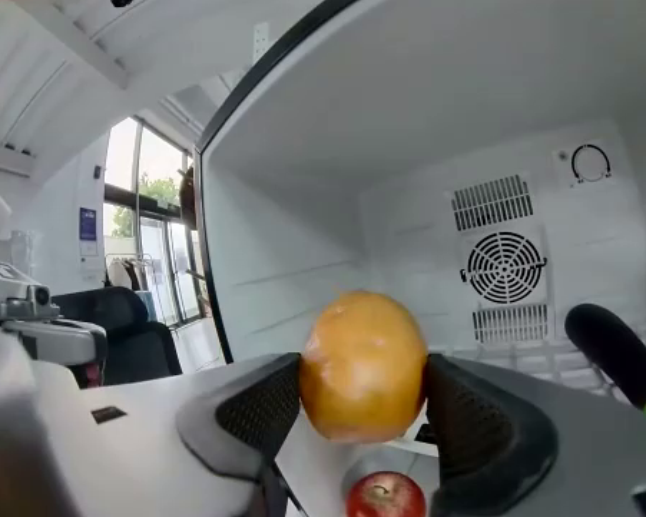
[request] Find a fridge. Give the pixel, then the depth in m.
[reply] 520,80, 0.080 m
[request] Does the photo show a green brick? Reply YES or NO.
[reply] NO
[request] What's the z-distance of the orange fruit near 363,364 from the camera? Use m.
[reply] 0.081
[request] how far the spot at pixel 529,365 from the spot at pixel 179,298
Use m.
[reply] 5.399
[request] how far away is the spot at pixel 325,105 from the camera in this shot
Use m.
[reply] 0.122
